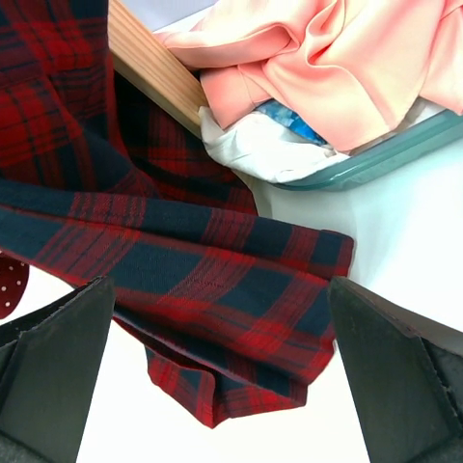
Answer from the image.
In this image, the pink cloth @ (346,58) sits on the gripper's right.
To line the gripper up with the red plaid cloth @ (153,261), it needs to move 1.4 inches to the left.
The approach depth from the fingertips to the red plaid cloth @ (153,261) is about 1.6 inches.
